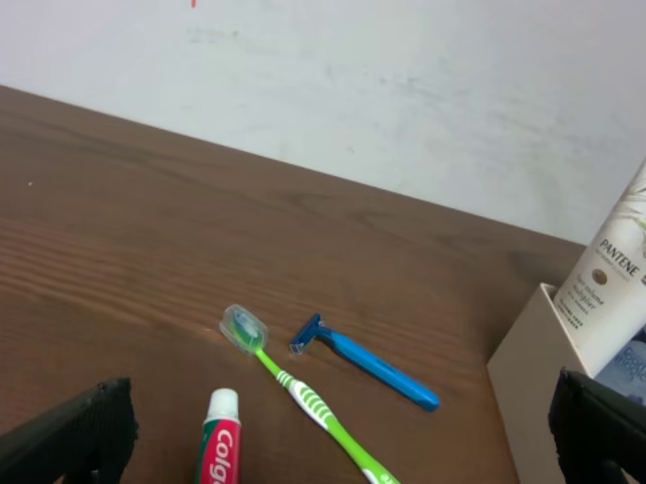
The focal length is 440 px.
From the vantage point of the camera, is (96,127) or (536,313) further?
(96,127)

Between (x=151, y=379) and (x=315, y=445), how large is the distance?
112 mm

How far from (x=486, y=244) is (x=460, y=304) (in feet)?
0.531

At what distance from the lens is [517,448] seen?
0.967ft

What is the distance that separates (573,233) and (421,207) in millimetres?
241

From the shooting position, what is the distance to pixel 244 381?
0.970 ft

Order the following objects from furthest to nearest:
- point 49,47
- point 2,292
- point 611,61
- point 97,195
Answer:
point 49,47 → point 611,61 → point 97,195 → point 2,292

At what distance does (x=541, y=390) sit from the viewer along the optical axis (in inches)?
11.18

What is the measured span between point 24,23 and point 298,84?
0.346 m

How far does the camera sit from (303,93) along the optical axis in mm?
565

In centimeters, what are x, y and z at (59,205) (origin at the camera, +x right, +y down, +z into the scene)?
(-24.3, -3.4, 40.9)

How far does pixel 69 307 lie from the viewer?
311 mm

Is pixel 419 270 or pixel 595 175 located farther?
pixel 595 175

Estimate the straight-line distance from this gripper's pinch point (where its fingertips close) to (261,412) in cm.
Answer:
20.3

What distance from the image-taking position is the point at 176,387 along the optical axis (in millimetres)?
280

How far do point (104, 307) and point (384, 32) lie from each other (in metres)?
0.427

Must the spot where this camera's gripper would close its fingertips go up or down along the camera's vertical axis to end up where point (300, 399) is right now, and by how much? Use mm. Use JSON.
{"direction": "down", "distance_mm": 69}

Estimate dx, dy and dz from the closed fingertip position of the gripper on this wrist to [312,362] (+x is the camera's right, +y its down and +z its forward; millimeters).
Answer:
(-9, 55, 229)

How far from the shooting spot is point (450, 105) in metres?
0.558

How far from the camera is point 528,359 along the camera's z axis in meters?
0.309

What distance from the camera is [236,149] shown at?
61.3 centimetres

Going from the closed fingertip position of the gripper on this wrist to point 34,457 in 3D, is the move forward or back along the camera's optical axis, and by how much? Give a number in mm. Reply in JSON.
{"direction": "back", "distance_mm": 29}

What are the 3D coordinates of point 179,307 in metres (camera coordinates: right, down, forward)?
(-0.110, 0.050, 0.339)

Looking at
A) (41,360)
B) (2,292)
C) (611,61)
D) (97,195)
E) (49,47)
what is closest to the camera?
(41,360)

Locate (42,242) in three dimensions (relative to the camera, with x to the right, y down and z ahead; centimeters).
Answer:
(-22.8, 0.1, 36.0)

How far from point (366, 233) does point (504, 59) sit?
0.272m

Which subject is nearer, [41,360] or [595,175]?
[41,360]
